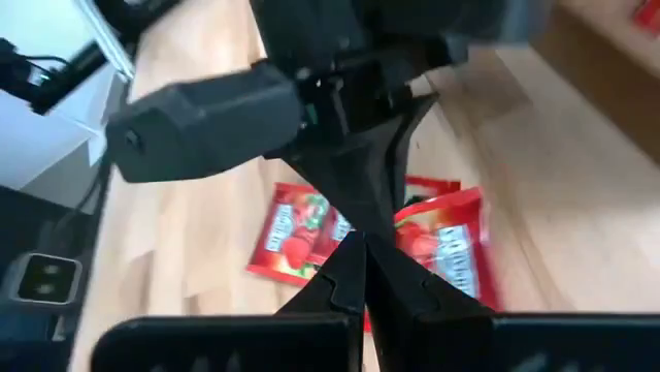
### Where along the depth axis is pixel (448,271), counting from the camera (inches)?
6.4 in.

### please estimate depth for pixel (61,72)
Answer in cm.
60.0 cm.

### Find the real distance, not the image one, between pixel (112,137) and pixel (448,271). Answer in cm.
14.6 cm.

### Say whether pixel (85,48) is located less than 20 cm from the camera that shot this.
No.

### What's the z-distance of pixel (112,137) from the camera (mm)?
87 mm.

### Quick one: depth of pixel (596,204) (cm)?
14.8 cm.

